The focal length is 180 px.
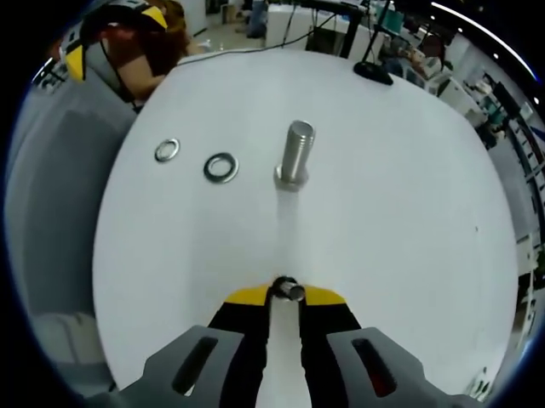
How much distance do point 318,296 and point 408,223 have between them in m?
0.152

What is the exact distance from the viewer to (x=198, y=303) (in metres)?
0.125

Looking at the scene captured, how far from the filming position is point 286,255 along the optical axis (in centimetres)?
14.7

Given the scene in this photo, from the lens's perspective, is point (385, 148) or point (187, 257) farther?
point (385, 148)

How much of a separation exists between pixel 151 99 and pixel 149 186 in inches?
8.13

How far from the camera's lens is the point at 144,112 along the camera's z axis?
8.15 inches

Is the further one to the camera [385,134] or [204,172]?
[385,134]

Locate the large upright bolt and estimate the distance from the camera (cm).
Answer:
(295,153), 12.8 cm

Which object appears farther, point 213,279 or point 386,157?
point 386,157

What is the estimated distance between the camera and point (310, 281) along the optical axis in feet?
0.458

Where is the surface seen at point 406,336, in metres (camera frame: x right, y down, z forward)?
(0.137, 0.137, 0.119)

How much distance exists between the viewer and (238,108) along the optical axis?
0.690 ft

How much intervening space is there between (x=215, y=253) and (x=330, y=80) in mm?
339

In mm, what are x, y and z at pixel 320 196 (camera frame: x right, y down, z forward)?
(40, -11, 170)

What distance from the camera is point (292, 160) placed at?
5.38 inches

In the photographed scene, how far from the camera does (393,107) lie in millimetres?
260

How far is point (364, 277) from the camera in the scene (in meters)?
0.143

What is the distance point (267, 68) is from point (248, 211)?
286 mm

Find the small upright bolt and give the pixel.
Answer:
(294, 293)
